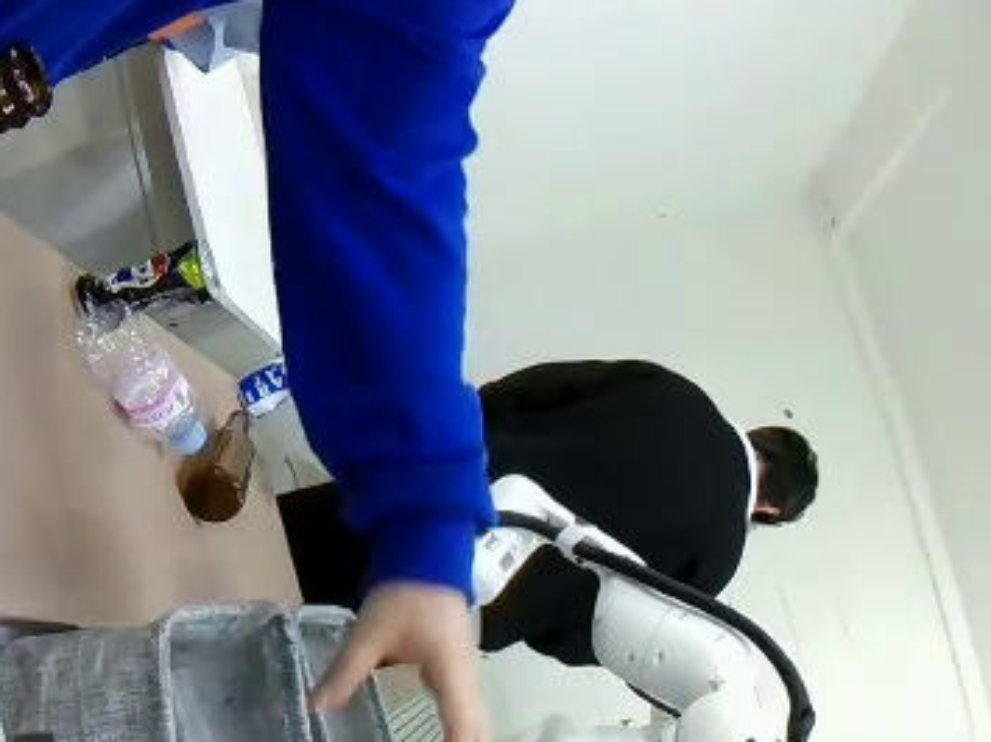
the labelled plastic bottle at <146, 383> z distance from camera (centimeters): 77.5
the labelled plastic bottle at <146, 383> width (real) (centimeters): 5.6
